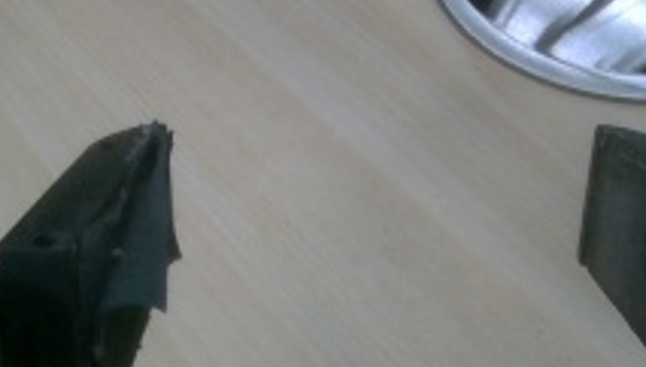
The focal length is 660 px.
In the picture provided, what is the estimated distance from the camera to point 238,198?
21.1cm

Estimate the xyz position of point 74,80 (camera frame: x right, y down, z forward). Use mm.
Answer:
(-93, -39, 244)

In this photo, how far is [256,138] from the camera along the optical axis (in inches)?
8.76

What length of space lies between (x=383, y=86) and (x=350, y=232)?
5.7cm

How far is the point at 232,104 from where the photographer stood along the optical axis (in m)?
0.23

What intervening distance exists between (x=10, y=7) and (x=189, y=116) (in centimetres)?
10.5

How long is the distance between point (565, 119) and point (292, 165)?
0.296ft

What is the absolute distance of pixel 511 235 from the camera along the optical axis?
0.20m

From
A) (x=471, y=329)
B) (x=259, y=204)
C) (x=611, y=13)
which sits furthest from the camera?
(x=611, y=13)

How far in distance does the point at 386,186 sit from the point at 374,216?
0.037 ft

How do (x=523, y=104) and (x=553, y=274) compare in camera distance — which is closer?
(x=553, y=274)

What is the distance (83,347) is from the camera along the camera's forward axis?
0.231 feet

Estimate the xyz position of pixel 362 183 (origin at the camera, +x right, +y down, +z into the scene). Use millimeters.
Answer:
(12, 0, 209)

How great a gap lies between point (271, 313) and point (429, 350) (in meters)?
0.04

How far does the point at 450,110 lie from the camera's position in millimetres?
221

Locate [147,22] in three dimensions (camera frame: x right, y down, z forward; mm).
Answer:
(-70, -64, 256)

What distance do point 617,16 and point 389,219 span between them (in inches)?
4.45

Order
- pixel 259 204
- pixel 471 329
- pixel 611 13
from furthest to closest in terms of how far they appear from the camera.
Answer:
pixel 611 13 → pixel 259 204 → pixel 471 329

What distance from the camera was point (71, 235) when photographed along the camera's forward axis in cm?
6.8

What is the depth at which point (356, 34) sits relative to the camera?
242mm

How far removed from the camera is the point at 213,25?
0.25 metres

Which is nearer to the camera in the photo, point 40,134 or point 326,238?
point 326,238
